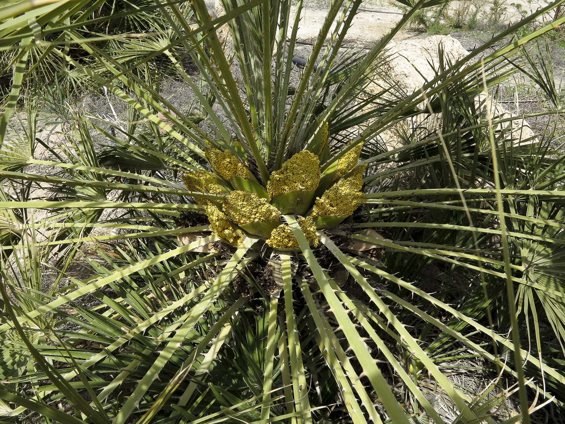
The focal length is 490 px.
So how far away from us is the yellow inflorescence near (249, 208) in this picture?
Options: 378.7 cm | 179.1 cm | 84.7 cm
84.7 cm
